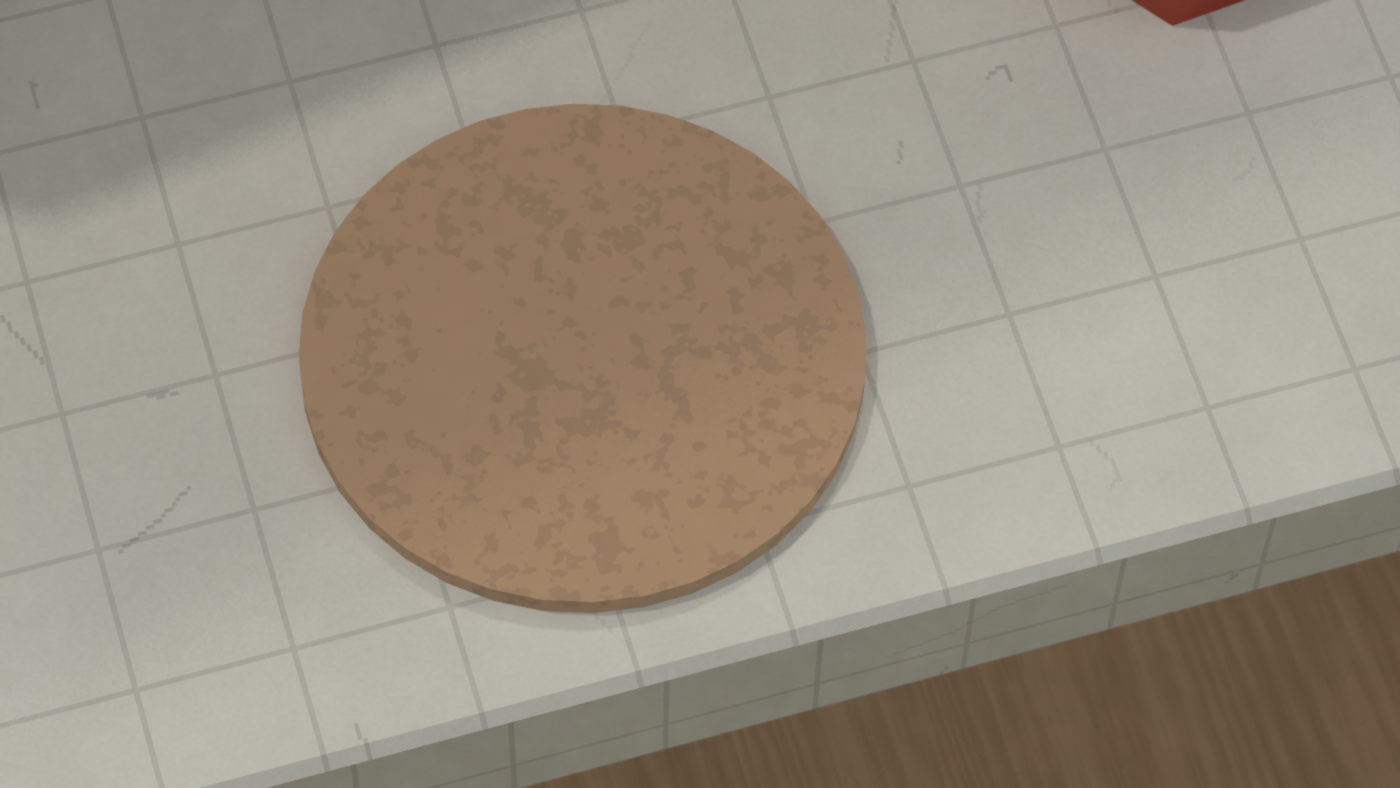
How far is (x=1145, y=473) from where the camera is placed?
73.3 centimetres

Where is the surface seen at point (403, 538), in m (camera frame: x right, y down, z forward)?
(-0.046, 0.022, 0.721)

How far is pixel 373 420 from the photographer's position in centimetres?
73.1

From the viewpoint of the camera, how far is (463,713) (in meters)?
0.712

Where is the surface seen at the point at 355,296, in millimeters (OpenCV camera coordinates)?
(-55, -16, 741)

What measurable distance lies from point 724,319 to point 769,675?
2.27 inches

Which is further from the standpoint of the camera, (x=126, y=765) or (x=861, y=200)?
(x=861, y=200)

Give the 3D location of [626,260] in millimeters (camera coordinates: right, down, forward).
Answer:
(-12, -21, 745)

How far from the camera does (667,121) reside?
75.7 centimetres

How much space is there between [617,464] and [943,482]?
0.169 feet

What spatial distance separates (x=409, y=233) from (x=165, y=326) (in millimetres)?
42

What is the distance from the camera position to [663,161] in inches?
29.67

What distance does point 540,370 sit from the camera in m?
0.735

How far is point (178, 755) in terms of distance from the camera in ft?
2.322

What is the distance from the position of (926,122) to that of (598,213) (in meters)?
0.057

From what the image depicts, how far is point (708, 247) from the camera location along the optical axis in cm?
74.6

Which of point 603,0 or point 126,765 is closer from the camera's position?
point 126,765

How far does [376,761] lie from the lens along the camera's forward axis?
711 mm

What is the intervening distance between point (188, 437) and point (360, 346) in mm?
31
